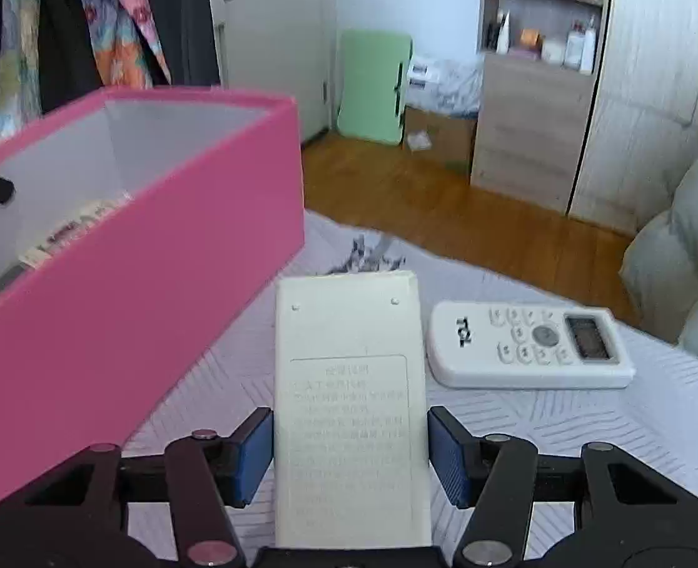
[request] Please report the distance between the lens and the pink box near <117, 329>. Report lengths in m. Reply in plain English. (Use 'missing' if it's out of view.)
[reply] About 0.184 m from the camera.
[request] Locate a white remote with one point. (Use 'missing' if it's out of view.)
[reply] <531, 345>
